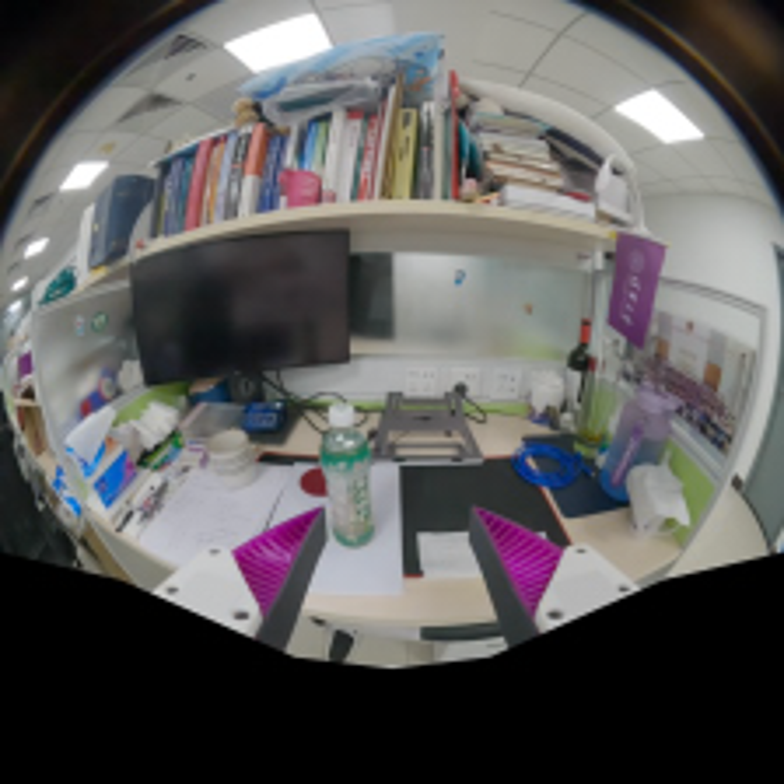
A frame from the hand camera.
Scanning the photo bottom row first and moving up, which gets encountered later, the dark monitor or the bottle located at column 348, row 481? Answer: The dark monitor
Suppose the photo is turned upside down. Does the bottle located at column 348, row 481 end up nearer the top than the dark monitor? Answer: Yes
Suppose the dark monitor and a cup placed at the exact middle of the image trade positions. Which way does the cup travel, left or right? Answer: Left
